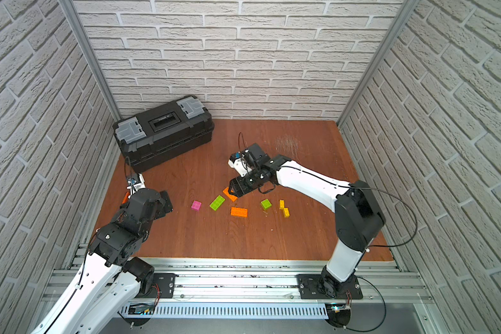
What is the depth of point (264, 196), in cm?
96.7
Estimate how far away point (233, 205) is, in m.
0.936
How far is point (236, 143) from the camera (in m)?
1.145
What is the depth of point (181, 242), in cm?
84.9
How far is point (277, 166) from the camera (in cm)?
64.0
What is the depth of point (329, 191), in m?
0.516
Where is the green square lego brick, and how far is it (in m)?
(266, 204), 0.927 m
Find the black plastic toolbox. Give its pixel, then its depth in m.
(148, 144), 0.926 m
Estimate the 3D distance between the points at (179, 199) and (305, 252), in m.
0.518
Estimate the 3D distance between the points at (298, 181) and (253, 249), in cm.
38.9
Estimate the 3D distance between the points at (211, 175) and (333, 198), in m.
0.598
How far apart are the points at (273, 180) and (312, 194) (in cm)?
12.2
